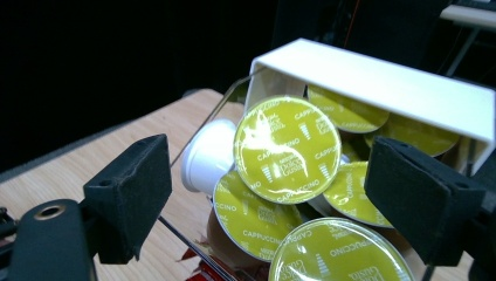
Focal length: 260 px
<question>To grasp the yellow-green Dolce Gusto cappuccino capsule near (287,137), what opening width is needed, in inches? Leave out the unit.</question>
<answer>2.0</answer>
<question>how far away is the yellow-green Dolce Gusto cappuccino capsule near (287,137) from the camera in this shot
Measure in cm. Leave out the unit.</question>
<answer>12.4</answer>
